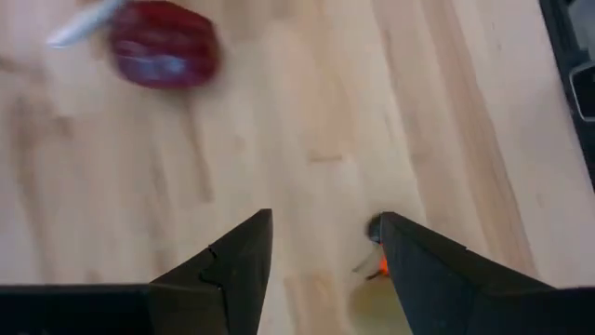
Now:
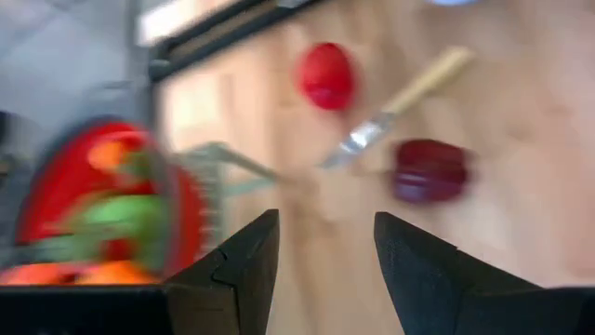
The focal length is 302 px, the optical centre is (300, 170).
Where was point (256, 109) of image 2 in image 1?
out of view
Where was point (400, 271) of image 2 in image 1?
on the gripper
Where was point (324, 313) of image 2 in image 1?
[58, 229]
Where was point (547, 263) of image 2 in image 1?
[291, 154]
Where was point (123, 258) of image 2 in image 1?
out of view
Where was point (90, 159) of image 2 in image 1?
out of view
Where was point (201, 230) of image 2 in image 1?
out of view
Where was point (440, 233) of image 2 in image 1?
[193, 126]
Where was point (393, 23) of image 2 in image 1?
out of view
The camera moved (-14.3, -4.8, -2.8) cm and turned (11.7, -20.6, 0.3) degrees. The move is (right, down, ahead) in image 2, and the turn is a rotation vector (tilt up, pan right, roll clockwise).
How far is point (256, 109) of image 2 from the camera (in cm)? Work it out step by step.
In image 1: out of view, so can't triangulate
Depth by eye ≈ 45.6 cm
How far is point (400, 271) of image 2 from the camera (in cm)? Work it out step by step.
In image 1: it moves with the camera, so can't triangulate
Depth by eye ≈ 8.5 cm
